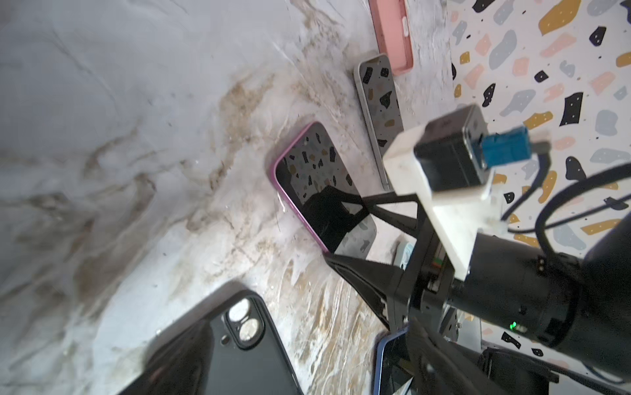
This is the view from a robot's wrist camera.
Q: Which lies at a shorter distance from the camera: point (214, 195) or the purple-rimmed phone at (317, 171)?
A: Point (214, 195).
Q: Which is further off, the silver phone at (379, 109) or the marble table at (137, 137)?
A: The silver phone.
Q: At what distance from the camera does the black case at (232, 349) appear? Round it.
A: Around 6 in.
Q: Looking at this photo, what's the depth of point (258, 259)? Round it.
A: Around 7 in.
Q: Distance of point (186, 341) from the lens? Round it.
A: Around 3 in.
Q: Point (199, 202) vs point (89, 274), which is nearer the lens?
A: Point (89, 274).
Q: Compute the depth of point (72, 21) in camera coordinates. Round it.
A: Around 4 in.
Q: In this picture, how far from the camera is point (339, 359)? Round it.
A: Around 9 in.
